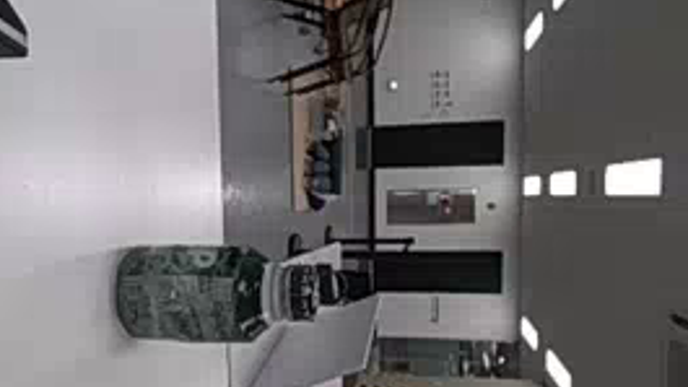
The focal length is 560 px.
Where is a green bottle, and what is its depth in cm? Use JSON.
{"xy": [198, 292], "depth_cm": 36.1}
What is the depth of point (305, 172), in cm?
488.3
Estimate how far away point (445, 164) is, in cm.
952.5
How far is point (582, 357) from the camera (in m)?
5.837
